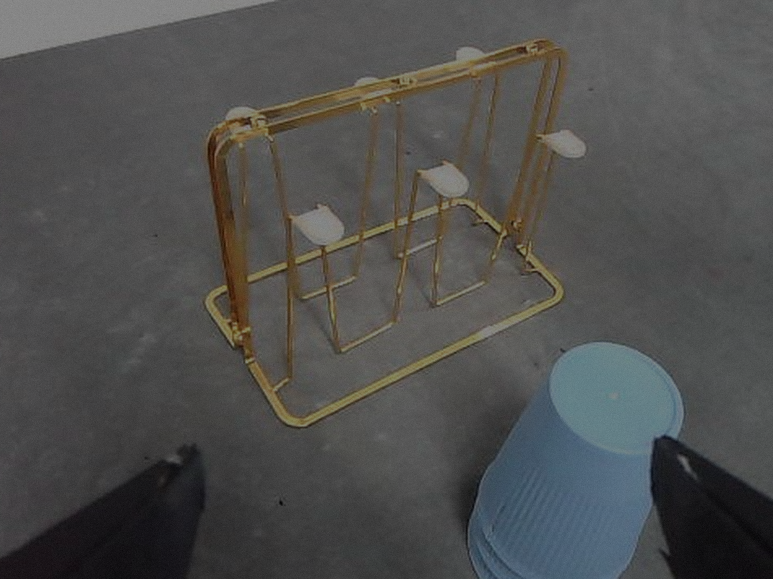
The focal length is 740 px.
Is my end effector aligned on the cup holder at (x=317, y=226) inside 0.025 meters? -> No
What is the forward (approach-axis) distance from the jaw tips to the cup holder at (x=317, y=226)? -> ~0.238 meters
